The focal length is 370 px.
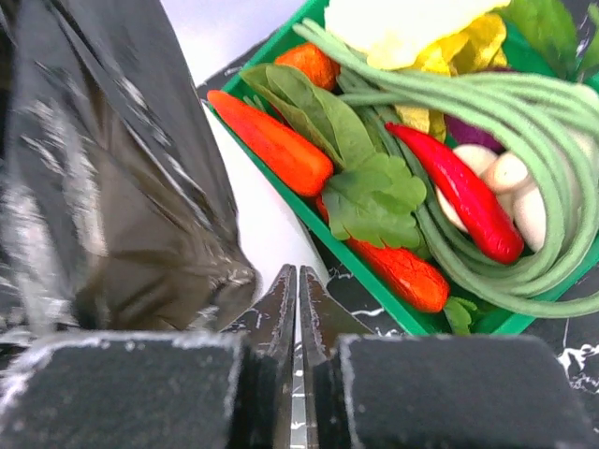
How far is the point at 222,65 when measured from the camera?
0.52 m

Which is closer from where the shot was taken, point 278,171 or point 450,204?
point 450,204

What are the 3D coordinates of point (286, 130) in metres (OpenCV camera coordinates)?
(-0.016, -0.094, 0.352)

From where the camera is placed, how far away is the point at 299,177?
33.5 cm

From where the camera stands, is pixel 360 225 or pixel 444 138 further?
pixel 444 138

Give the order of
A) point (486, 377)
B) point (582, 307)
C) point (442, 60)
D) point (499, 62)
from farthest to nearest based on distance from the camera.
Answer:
point (499, 62) > point (442, 60) > point (582, 307) > point (486, 377)

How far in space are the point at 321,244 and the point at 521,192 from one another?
0.19m

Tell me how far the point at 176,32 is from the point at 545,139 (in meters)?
0.46

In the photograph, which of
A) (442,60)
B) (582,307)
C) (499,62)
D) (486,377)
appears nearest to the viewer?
(486,377)

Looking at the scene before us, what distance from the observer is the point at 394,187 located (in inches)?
11.63

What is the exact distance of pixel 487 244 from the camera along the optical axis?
0.927ft

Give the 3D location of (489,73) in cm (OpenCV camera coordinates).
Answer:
(16.2, -13.5, 31.6)

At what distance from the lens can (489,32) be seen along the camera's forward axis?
0.30m

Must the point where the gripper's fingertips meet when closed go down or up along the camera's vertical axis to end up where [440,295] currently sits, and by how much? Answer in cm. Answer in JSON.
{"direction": "down", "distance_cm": 3.3}

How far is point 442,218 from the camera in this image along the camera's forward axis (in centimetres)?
31.6

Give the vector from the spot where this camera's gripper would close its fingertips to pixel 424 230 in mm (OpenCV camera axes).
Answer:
(102, -18, 155)

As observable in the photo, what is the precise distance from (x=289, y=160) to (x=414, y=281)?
154 millimetres

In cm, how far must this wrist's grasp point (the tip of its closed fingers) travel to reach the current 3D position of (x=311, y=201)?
20.6

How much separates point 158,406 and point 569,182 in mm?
285

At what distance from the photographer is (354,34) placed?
362mm

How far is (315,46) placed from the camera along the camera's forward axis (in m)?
0.37

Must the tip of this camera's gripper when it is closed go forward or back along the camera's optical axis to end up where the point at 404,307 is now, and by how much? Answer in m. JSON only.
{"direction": "forward", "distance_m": 0.137}

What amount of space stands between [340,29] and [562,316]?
324 millimetres

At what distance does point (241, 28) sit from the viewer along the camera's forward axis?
52.4cm

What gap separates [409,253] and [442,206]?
0.153ft

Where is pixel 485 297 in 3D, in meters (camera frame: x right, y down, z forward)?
(0.131, 0.050, 0.261)

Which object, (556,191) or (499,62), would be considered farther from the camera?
(499,62)
